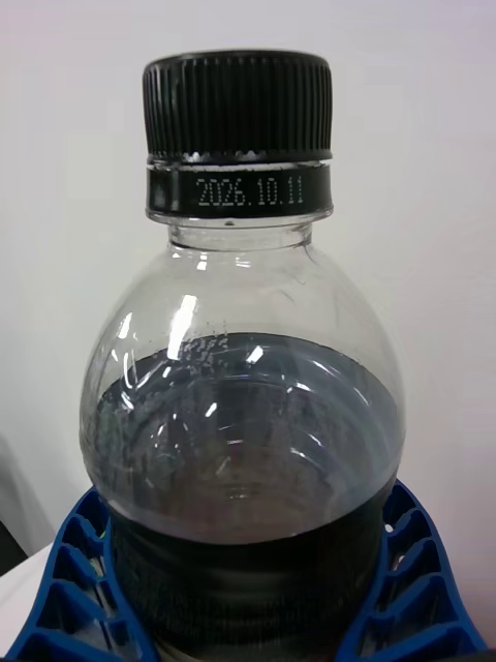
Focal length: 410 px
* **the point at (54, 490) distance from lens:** 34 in.
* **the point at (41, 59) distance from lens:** 15 in.
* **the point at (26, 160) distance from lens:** 19 in.
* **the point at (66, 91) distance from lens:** 15 in.
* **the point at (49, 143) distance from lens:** 17 in.
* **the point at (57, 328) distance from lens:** 22 in.
